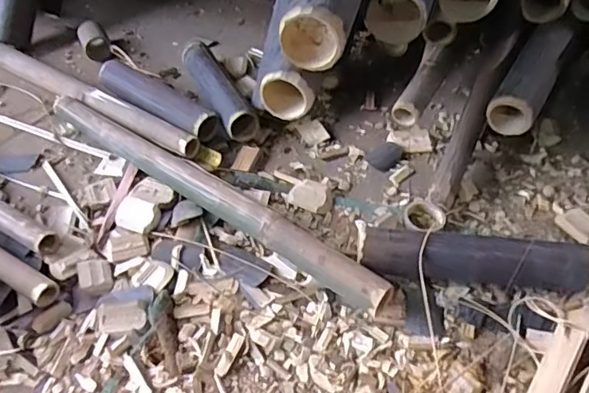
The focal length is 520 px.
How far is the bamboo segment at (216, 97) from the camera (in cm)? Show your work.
Endpoints: (188, 44), (252, 139)
Actual size ≈ 20.2 cm
Size in the image = sqrt((252 - 188)^2 + (139 - 44)^2) = 115 px
Distance from the camera = focal length * actual size / size in the image = 520 * 20.2 / 115 = 91.3 cm
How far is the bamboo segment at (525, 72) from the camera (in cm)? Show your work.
Endpoints: (562, 21), (500, 134)
Actual size ≈ 18.9 cm
Size in the image = sqrt((562 - 500)^2 + (134 - 21)^2) = 129 px
Distance from the camera = focal length * actual size / size in the image = 520 * 18.9 / 129 = 76.2 cm
